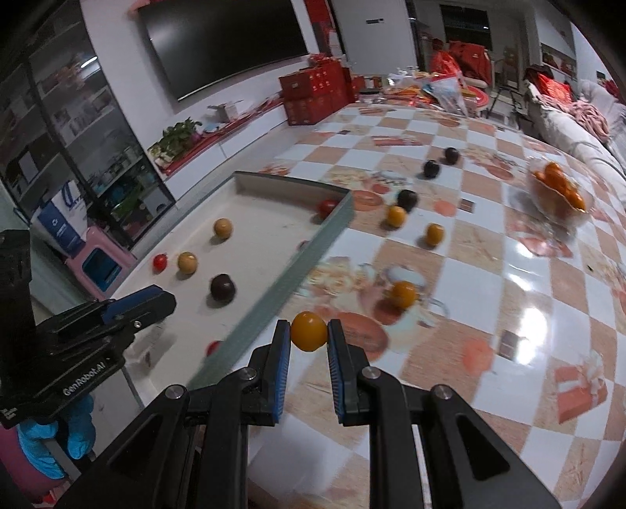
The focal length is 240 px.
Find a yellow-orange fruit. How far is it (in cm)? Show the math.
Position in the image: (309, 331)
Opposite edges: (309, 311), (309, 352)
Size in the image = 352 - 311 = 41 px
True size ~ 2.1 cm
Depth = focal length * true size / size in the image = 240 * 2.1 / 41 = 12.3 cm
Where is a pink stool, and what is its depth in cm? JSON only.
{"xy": [103, 263], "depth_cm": 101.4}
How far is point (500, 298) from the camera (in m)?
0.16
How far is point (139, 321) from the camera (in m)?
0.13
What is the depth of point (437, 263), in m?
0.20
